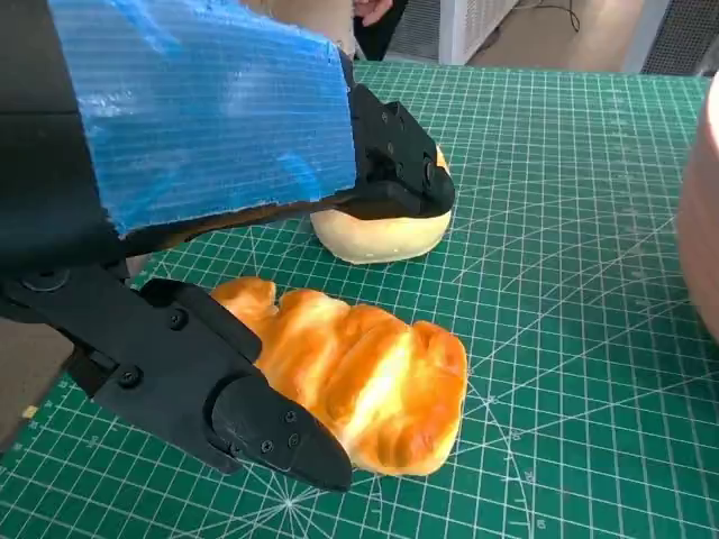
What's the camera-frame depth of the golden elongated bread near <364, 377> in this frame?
5.8 inches.
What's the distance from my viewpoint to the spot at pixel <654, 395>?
7.0 inches.
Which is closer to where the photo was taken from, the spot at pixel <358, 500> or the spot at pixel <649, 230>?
The spot at pixel <358, 500>.
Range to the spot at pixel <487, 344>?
7.8 inches.
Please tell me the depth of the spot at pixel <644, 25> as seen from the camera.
50.5 inches.
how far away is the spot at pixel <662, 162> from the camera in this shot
10.6 inches.
